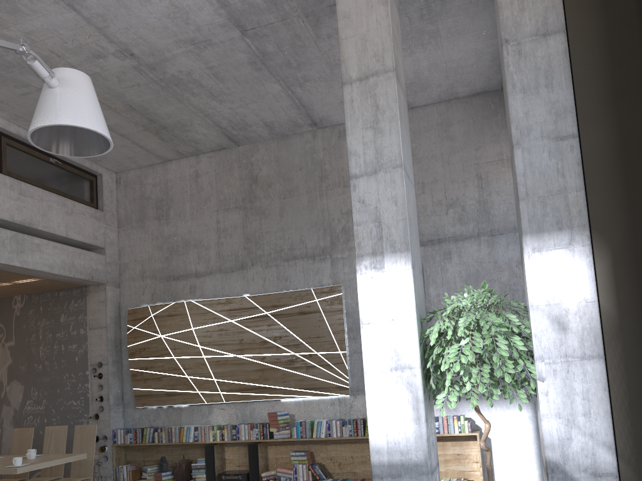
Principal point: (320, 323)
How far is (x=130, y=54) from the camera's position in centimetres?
580

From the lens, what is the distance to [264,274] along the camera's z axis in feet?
26.2

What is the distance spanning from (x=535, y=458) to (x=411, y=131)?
4.50 metres

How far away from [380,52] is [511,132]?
1.15 m

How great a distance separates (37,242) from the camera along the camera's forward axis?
7294 mm

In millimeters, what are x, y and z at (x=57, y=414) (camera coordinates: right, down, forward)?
(-4108, 1424, 8587)

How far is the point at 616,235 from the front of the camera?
11.3 feet

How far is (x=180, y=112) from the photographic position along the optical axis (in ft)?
23.3

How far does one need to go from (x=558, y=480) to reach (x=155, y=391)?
6247mm

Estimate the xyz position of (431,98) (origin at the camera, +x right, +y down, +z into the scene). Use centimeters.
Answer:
(145, -295, 721)

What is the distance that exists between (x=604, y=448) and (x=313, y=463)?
4.53 m

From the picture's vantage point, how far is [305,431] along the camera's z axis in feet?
24.0

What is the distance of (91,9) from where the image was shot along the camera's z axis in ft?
16.7

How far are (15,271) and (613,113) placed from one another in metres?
7.00

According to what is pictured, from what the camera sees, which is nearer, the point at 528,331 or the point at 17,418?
the point at 528,331

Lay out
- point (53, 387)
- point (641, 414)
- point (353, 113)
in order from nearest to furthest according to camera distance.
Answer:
1. point (641, 414)
2. point (353, 113)
3. point (53, 387)

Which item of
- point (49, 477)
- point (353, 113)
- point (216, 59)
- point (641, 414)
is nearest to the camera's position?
point (641, 414)

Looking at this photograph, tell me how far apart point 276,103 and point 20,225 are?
366cm

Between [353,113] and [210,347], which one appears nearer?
[353,113]

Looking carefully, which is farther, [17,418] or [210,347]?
[17,418]

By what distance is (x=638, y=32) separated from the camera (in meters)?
3.49

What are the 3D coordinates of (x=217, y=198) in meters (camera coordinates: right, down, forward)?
(-1.57, -1.88, 8.31)

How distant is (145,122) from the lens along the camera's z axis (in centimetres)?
732
